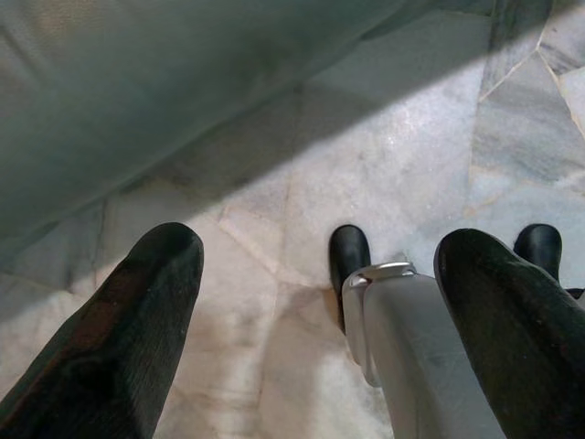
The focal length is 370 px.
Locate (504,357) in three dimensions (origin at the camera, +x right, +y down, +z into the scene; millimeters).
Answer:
(41, 26, 71)

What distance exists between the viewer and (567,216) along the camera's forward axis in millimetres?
615

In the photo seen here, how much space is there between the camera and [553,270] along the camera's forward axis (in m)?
0.599

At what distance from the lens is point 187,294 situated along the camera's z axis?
9.3 cm

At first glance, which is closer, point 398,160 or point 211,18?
point 211,18

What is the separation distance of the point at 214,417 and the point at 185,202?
1.341ft

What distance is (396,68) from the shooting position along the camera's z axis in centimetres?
62.5

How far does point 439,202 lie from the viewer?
63.4 centimetres

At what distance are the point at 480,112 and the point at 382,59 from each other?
0.186m

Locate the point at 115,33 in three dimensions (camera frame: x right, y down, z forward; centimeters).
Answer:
(-11.4, -12.1, 24.0)

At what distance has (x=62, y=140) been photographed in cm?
27.2

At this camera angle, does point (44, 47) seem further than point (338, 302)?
No

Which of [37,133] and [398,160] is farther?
[398,160]

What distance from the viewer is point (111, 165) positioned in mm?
310

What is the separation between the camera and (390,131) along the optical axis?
24.95 inches

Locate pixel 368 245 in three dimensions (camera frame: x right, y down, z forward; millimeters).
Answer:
(132, 44, 652)

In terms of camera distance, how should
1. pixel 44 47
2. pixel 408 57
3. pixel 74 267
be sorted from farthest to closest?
pixel 74 267 > pixel 408 57 > pixel 44 47

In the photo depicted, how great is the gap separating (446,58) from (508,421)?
66.5 cm

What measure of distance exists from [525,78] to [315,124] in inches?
13.89

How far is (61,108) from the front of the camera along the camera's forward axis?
257mm

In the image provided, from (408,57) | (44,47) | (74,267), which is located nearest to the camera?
(44,47)

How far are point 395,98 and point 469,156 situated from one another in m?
0.159

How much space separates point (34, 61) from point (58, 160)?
7.1cm
